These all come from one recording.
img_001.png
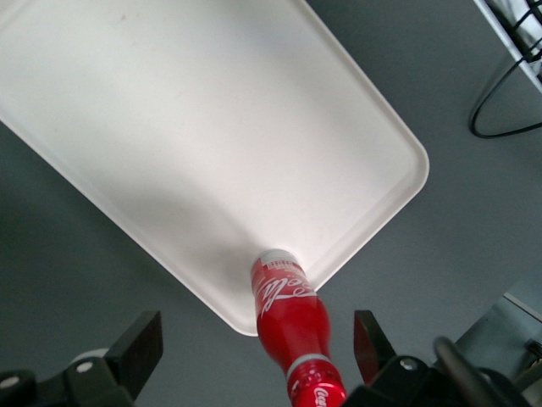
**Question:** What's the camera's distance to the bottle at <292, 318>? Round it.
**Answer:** approximately 8 in

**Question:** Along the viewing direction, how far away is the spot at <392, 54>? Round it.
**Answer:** approximately 13 in

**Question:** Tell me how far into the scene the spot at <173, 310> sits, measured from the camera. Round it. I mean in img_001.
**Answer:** approximately 13 in

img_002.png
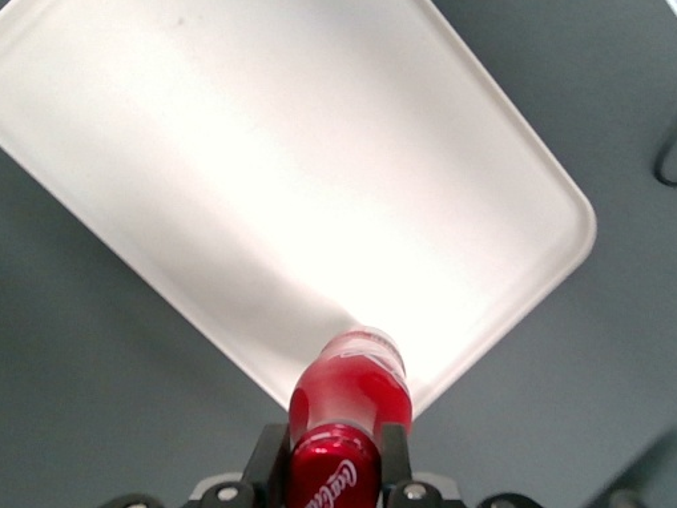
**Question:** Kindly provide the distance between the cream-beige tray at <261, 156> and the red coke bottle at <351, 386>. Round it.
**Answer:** approximately 8 in

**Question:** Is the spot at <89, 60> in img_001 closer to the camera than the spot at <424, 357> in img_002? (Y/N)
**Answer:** Y

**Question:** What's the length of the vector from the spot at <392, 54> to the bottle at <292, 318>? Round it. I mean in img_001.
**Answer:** approximately 11 in

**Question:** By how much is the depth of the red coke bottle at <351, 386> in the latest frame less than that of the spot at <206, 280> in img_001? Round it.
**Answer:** 6 in

